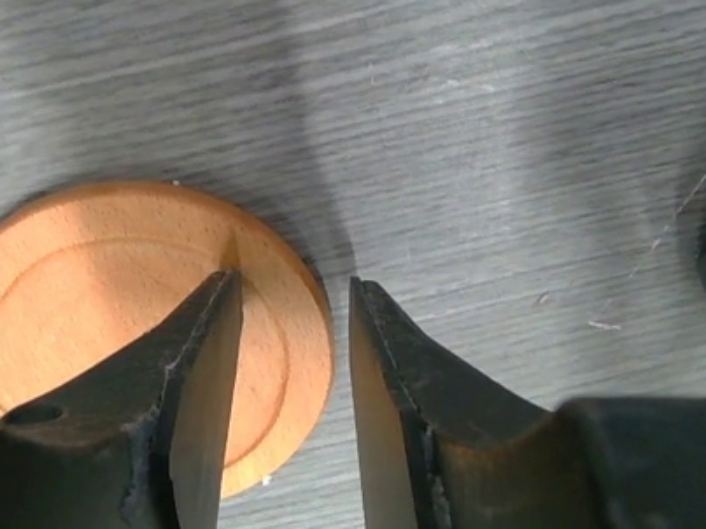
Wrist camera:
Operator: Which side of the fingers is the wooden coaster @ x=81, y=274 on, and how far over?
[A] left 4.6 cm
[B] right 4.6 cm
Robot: [A] left 4.6 cm
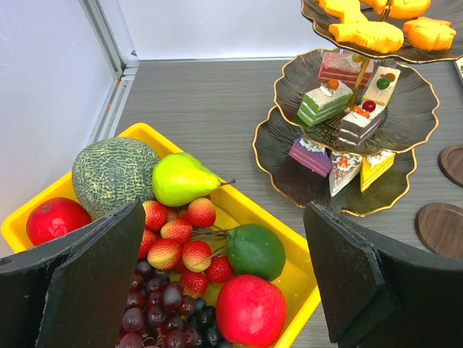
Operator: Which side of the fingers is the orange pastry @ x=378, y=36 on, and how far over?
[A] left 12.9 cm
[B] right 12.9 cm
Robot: [B] right 12.9 cm
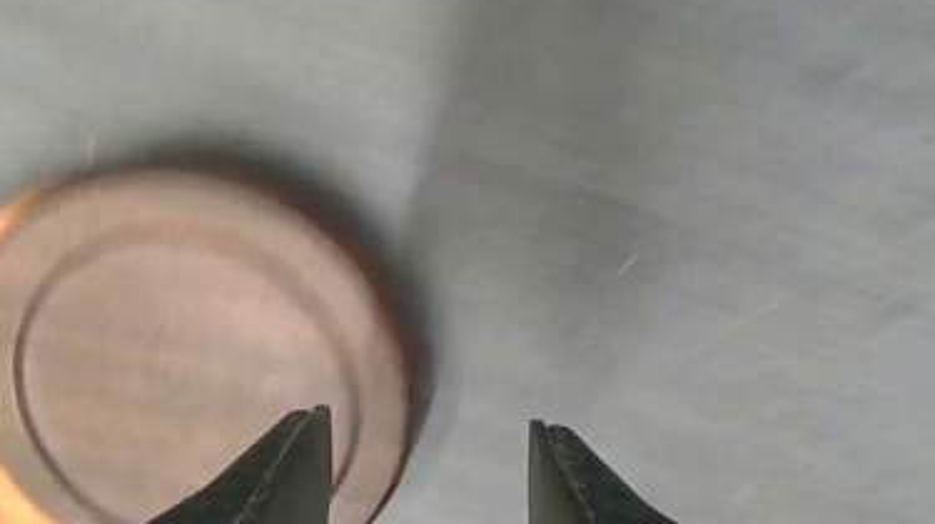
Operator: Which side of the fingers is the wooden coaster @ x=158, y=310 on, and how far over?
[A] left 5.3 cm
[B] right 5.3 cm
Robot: [A] left 5.3 cm
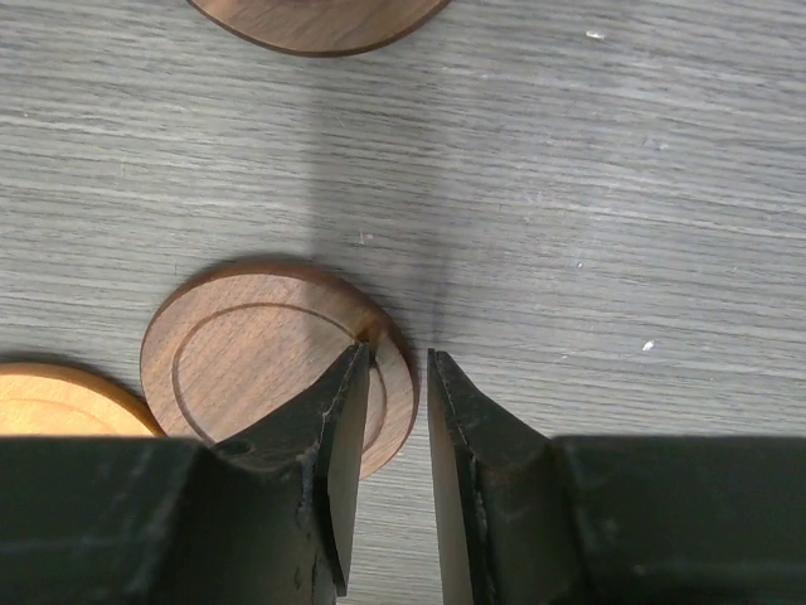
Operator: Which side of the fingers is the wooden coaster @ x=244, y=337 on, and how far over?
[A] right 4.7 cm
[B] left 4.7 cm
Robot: [B] left 4.7 cm
